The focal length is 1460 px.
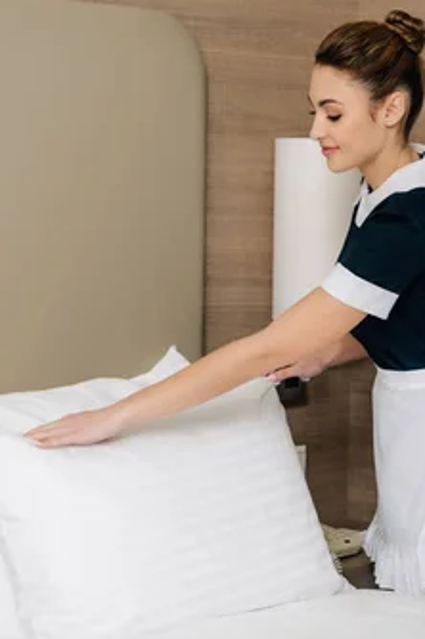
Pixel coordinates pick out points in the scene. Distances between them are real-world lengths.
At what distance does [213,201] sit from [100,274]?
47 cm

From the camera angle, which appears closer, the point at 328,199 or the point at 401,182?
the point at 401,182

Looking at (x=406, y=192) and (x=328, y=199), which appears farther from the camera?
(x=328, y=199)

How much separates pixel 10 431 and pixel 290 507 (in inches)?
20.0

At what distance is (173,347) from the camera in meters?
2.91

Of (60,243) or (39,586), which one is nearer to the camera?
(39,586)

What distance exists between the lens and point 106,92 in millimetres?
2840

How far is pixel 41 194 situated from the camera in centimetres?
275

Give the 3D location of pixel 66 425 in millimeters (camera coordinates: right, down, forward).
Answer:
(-242, 175, 2408)

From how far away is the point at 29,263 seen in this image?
274 cm

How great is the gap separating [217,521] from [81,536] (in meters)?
0.26

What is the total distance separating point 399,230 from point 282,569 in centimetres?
61

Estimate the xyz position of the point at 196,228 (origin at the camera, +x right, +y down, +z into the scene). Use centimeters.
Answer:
(-3, -19, 306)

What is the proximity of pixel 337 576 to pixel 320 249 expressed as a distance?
2.63 ft

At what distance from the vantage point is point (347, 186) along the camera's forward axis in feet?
10.2

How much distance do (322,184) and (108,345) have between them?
0.60m

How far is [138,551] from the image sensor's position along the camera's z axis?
7.68 feet

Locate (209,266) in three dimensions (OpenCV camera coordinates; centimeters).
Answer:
(-1, -12, 325)

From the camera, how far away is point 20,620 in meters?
2.32

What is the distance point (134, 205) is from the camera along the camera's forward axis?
2.93 m

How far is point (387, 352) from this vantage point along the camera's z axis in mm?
2656
